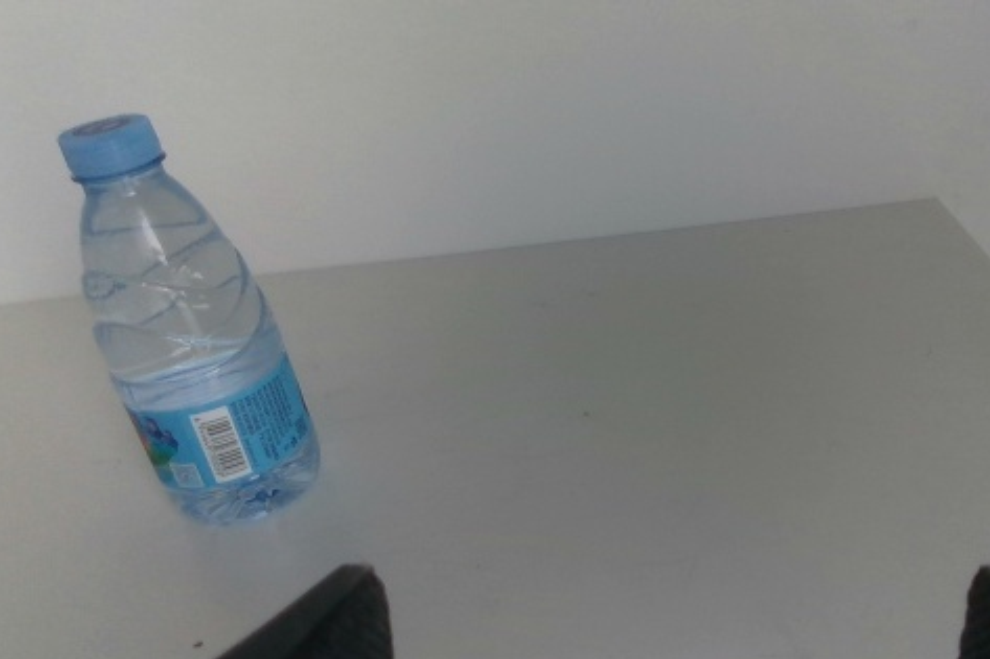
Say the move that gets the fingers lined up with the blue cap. Roughly 188 mm left and 31 mm up.
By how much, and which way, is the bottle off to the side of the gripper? 173 mm left, more or less.
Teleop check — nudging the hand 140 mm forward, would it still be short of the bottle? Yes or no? yes
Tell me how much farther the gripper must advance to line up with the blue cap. 237 mm forward.
